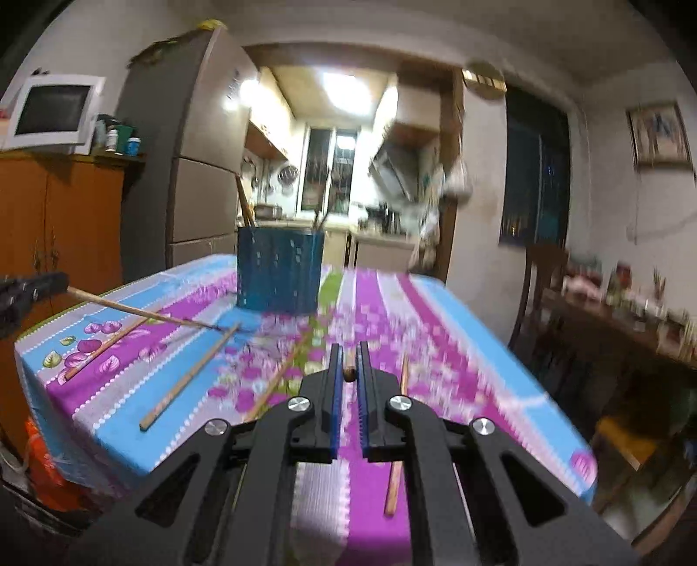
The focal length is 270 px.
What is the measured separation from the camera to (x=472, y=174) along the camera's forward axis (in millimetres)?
1471

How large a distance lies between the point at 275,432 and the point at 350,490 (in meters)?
0.131

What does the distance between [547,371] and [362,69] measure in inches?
103.29

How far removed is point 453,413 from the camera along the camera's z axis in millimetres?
234

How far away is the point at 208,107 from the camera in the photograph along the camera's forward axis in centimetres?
86.3

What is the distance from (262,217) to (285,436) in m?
3.265

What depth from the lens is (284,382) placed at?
263 millimetres

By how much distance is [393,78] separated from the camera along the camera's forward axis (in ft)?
5.719

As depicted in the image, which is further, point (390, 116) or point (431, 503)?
point (390, 116)

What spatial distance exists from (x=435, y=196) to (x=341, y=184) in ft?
7.544

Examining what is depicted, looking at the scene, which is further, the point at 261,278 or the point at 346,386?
the point at 261,278

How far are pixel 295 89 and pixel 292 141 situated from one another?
1055 millimetres

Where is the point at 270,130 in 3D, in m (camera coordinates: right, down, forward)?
(-0.808, -1.614, 2.307)

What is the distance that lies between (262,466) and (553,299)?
1.148m

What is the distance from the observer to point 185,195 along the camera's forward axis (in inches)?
35.62

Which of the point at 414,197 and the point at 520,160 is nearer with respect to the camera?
the point at 520,160

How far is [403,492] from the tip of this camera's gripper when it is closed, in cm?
11.4

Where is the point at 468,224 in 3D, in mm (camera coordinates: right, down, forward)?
(758, -406, 1552)

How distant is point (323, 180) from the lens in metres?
3.602

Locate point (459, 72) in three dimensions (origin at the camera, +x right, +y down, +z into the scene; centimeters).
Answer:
(75.3, -148.2, 127.4)

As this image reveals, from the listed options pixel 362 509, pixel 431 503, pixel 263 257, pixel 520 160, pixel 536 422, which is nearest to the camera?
pixel 431 503

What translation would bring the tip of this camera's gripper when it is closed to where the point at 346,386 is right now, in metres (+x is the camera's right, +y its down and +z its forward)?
(-0.004, 0.068, 0.142)

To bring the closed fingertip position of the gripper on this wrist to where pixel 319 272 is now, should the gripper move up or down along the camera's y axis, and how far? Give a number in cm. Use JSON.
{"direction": "up", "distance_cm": 6.3}

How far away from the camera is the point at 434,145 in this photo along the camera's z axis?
1866 mm

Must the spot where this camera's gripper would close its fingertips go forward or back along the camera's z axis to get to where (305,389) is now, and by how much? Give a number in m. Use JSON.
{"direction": "back", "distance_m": 0.038}

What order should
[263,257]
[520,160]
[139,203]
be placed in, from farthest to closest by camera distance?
[520,160] → [139,203] → [263,257]

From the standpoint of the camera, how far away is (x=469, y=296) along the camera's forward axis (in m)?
1.673
